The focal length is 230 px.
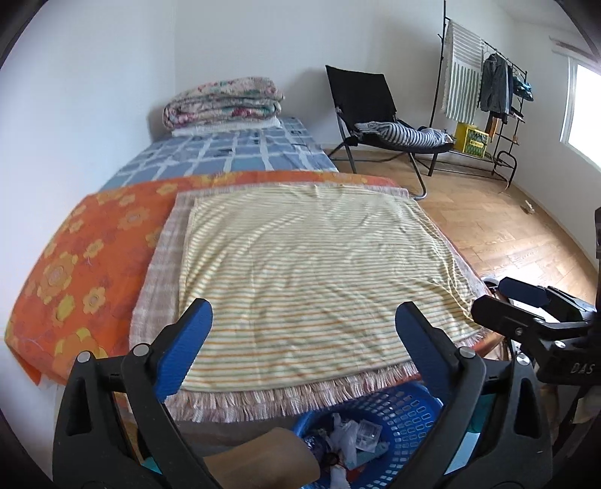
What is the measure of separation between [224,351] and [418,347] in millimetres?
256

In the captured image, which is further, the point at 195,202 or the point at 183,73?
the point at 183,73

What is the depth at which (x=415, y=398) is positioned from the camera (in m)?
0.29

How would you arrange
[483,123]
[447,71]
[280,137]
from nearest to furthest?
1. [280,137]
2. [447,71]
3. [483,123]

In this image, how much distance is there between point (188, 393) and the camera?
21.3 centimetres

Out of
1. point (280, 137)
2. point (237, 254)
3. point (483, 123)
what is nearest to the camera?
point (237, 254)

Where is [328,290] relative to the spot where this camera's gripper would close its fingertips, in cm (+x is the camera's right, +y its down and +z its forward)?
(4.2, 4.9, 22.5)

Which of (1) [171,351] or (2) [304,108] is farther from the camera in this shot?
(2) [304,108]

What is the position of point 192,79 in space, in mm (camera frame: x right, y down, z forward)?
(-877, -1268, 1389)

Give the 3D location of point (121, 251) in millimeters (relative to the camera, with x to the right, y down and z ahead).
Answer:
(-400, 30, 398)

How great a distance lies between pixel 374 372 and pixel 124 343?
0.37 meters

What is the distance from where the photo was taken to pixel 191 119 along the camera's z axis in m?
1.15

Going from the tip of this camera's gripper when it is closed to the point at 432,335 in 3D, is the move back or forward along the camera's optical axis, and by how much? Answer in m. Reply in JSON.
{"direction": "back", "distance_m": 0.052}

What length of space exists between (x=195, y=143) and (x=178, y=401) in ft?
3.87

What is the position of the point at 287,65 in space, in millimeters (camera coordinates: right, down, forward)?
(-113, -1370, 1477)

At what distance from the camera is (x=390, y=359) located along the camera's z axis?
268 millimetres

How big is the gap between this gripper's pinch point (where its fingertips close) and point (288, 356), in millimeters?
183

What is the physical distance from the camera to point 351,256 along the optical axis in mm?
424

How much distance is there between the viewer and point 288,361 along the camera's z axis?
26.4cm

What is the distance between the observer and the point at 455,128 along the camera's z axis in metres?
1.77

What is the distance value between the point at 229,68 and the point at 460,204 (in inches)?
80.15

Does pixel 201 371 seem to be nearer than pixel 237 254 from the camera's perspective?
Yes

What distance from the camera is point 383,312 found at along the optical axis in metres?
0.33

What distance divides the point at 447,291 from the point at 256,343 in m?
0.34

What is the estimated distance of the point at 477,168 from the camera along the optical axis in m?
2.12

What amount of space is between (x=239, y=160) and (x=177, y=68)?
4.448 feet

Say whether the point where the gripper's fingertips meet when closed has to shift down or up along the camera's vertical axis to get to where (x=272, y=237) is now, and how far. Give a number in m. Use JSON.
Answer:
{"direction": "up", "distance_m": 0.036}
